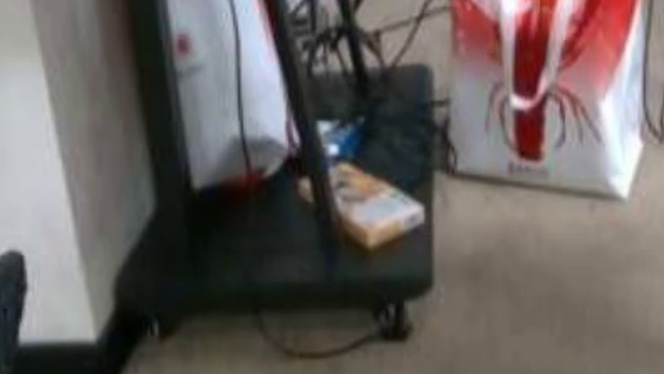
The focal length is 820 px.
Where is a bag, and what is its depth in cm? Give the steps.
Position in the image: (549, 17)
Edges: (452, 52), (645, 61)
Size in pixels = sqrt((645 - 452)**2 + (61 - 52)**2) = 193 px
Actual size ~ 27.7 cm
Distance from the camera = focal length * actual size / size in pixels = 820 * 27.7 / 193 = 117.7 cm
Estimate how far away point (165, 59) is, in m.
0.988
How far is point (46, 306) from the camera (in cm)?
99.3
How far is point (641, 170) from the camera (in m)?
1.269
